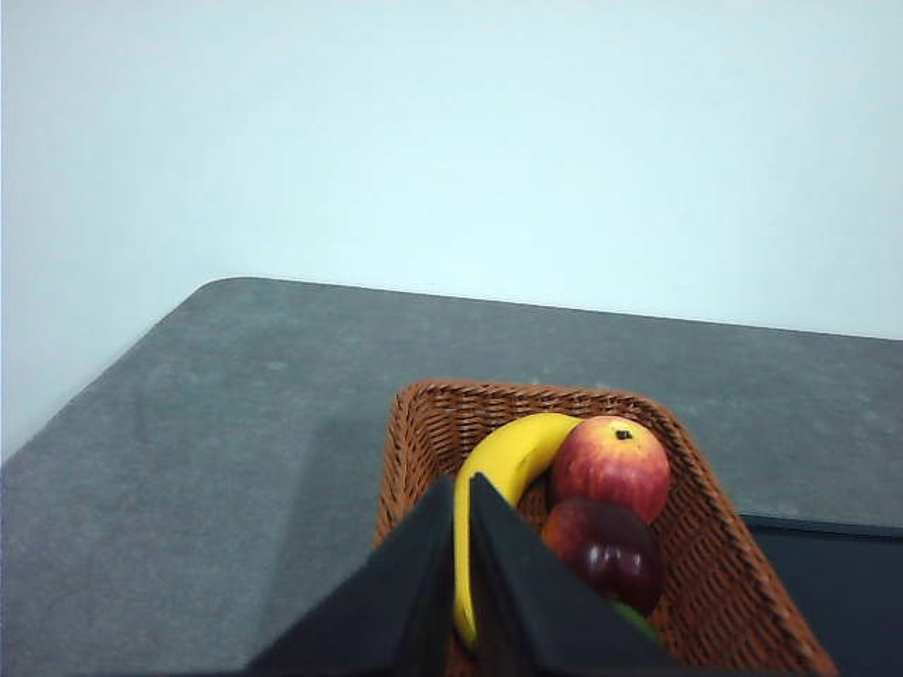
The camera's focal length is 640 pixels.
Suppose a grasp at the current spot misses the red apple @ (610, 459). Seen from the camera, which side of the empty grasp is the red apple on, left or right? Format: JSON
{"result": "right"}

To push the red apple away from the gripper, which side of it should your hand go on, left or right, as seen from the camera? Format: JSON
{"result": "left"}

